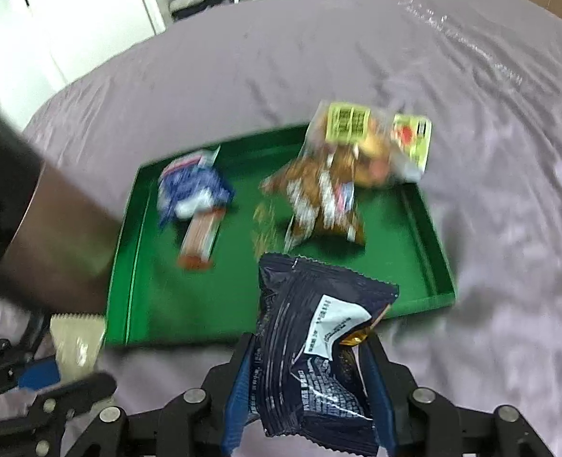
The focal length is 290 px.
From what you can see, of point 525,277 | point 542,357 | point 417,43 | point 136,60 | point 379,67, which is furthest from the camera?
point 136,60

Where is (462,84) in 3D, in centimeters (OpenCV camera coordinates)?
(25.8, -22.4, 33.6)

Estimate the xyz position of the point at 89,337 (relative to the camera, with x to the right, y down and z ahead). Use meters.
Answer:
(-0.100, 0.051, 0.120)

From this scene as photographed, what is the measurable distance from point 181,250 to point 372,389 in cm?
23.1

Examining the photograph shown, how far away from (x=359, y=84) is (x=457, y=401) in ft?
1.24

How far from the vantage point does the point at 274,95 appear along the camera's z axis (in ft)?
1.24

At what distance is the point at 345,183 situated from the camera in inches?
8.90

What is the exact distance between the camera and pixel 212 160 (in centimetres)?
31.1

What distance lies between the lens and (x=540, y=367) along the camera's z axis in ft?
0.46

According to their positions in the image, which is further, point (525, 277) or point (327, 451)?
point (525, 277)

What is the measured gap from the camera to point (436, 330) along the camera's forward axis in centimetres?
18.6

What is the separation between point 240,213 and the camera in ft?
0.96

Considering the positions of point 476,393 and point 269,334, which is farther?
point 476,393

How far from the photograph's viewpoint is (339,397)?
0.07 m

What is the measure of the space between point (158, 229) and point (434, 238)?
0.28 metres

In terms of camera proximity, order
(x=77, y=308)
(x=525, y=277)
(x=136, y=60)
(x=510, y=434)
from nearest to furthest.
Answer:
(x=510, y=434), (x=525, y=277), (x=77, y=308), (x=136, y=60)

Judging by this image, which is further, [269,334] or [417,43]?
[417,43]

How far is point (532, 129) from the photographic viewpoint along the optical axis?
0.875 feet

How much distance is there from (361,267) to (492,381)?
5.61 inches

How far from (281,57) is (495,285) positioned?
1.510ft

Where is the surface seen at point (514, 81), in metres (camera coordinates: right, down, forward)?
(0.357, -0.253, 0.314)

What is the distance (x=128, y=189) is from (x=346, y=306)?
0.34 meters

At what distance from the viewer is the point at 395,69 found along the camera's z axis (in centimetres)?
36.6
